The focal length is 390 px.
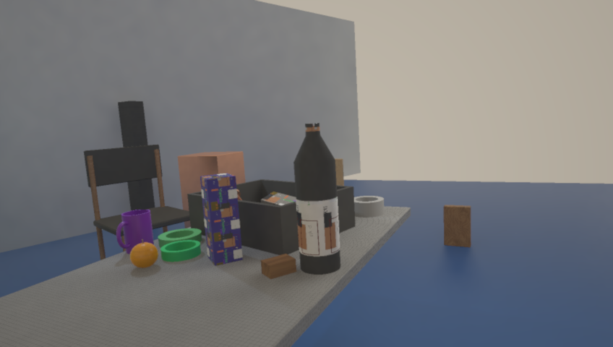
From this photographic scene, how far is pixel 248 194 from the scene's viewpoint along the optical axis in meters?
1.350

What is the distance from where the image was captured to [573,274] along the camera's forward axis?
7.215 feet

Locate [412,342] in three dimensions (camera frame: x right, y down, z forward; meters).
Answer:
(0.441, 0.703, 1.637)

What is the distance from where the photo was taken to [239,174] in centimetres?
273.2

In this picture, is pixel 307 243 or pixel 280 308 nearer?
pixel 280 308

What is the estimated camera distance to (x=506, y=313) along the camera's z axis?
1823 mm

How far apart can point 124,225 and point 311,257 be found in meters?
0.527

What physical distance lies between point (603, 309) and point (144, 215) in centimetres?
201.1

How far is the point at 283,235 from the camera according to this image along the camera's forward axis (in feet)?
3.065

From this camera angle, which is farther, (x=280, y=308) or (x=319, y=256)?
(x=319, y=256)

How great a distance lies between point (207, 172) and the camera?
257.4cm

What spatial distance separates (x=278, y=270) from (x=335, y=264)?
11.8 centimetres

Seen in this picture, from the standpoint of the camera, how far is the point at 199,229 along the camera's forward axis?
117.2 cm

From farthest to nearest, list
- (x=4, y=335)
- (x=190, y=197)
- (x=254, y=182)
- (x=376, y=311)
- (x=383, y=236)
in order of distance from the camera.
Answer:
(x=376, y=311)
(x=254, y=182)
(x=190, y=197)
(x=383, y=236)
(x=4, y=335)

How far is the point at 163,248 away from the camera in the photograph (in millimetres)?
980

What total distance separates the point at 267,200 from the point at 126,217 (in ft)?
1.212

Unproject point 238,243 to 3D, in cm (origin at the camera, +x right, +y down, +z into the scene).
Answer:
(-16.0, 16.5, 92.2)
